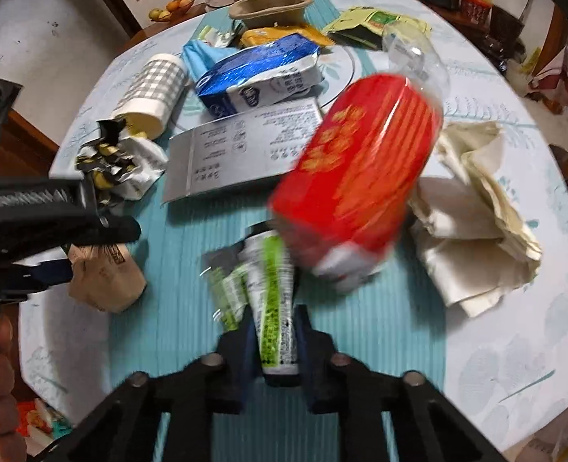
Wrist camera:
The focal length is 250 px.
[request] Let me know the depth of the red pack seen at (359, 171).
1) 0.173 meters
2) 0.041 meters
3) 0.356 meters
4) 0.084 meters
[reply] 4)
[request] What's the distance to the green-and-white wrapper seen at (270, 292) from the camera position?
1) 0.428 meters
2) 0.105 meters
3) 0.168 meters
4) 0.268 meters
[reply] 2)
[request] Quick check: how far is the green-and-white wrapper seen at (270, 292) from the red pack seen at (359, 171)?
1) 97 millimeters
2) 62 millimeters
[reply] 2)
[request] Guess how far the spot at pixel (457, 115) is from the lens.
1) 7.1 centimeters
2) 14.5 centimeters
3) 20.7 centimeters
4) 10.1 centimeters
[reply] 2)
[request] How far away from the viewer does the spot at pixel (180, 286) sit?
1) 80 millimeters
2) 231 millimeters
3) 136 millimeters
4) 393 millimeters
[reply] 3)
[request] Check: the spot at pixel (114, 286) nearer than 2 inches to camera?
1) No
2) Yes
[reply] 1)
